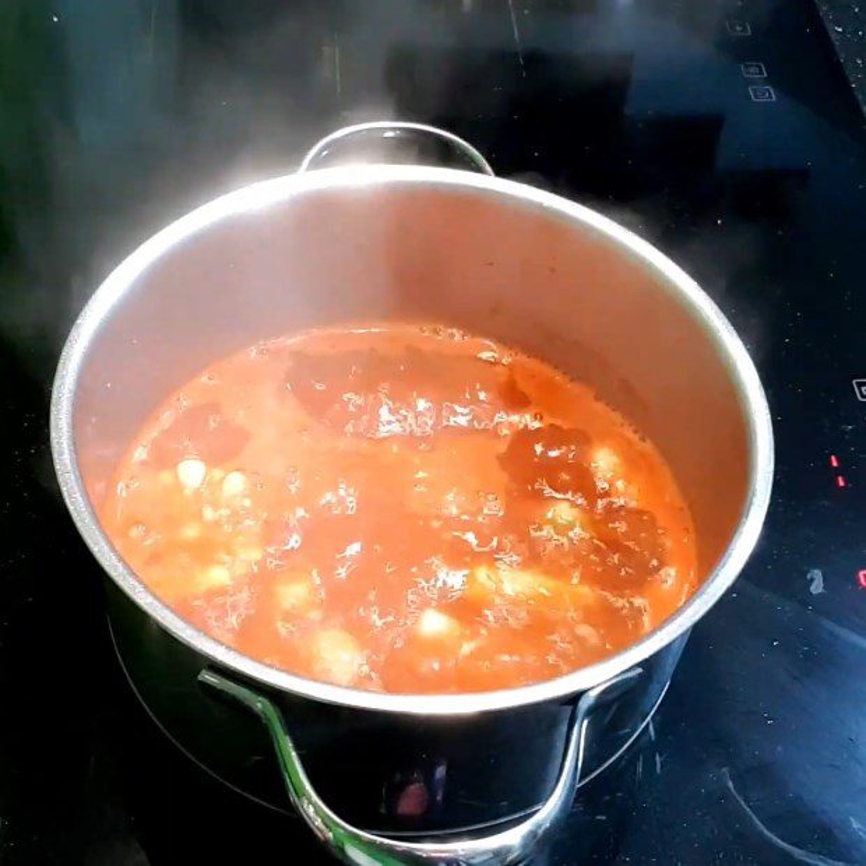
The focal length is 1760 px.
- I need to know if the pot handle seen at x=395, y=133 is closer than 55 in to the camera. Answer in JSON.
- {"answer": true}
- I need to know if the spot at x=464, y=584 is closer than 50 in to the camera. Answer in JSON.
- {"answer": true}
- I need to know if the spot at x=766, y=87 is closer than 65 in to the camera. Answer in JSON.
- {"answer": true}
